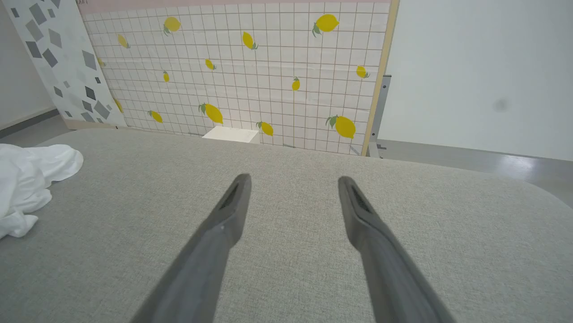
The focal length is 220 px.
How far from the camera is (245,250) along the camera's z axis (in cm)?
24.2

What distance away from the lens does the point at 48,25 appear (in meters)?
0.980

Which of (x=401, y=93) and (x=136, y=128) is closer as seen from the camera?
(x=401, y=93)

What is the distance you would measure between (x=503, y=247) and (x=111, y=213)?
49.2 cm

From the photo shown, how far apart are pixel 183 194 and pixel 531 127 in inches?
50.73

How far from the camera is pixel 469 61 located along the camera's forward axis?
809mm

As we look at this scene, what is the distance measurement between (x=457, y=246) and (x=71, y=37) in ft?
5.144

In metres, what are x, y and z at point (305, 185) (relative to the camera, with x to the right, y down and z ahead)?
(0.027, 0.039, 0.333)

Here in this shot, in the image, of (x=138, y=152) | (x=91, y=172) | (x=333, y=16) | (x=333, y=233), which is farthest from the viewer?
(x=333, y=16)

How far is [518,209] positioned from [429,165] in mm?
133

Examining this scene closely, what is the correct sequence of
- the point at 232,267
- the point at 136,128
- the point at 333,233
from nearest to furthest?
1. the point at 232,267
2. the point at 333,233
3. the point at 136,128

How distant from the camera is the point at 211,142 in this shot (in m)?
0.450

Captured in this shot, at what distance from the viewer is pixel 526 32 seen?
2.349ft

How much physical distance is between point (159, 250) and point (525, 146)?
135.1cm

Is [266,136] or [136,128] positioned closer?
[266,136]

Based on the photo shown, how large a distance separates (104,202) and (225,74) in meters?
0.718

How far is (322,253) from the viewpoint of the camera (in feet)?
0.783

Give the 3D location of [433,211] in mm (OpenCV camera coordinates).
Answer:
(197, 69, 297)

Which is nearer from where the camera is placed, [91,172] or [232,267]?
[232,267]

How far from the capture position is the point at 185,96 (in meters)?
1.009

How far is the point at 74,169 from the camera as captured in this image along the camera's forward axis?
0.367m

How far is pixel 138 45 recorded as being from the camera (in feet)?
3.046

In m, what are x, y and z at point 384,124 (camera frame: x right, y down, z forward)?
(0.449, -0.166, 1.023)
